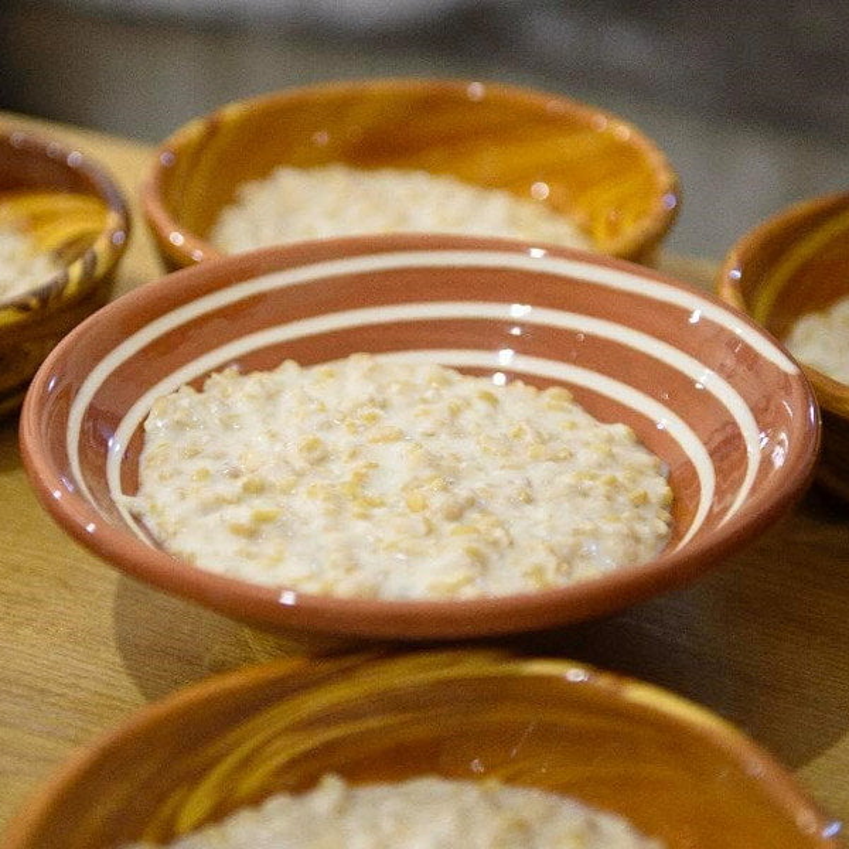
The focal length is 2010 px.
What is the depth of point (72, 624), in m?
0.43
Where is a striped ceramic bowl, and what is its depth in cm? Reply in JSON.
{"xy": [456, 326], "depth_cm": 46.7}
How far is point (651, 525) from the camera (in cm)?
40.5
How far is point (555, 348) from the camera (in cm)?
46.0
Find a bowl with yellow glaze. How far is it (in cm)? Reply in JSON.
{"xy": [416, 150], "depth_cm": 60.6}
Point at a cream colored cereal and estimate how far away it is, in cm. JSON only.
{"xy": [395, 481], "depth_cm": 41.3}
